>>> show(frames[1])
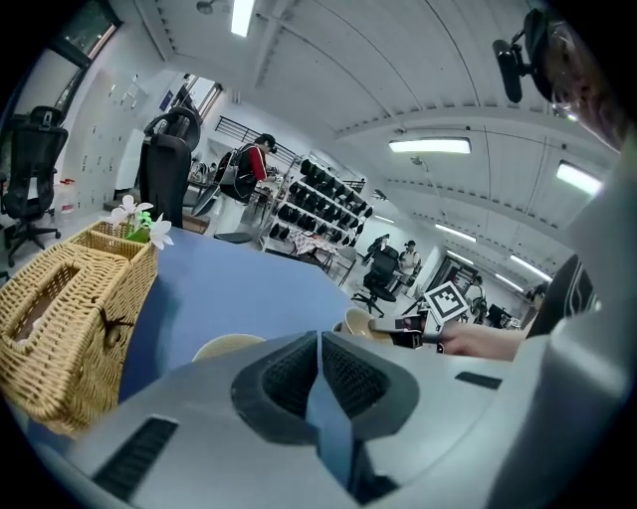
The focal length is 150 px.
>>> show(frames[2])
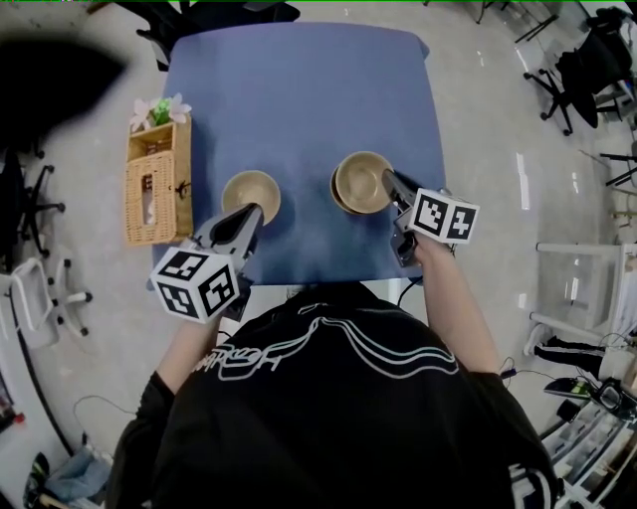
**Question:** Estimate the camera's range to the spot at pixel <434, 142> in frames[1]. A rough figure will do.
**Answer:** Somewhere near 1.3 meters.

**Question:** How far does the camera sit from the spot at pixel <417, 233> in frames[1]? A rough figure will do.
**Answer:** I'd say 4.6 meters.

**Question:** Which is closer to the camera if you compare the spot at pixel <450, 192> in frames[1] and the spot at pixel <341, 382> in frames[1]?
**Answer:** The spot at pixel <341, 382> in frames[1] is nearer the lens.

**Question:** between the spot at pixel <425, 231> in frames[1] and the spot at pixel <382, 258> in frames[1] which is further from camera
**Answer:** Looks like the spot at pixel <425, 231> in frames[1].

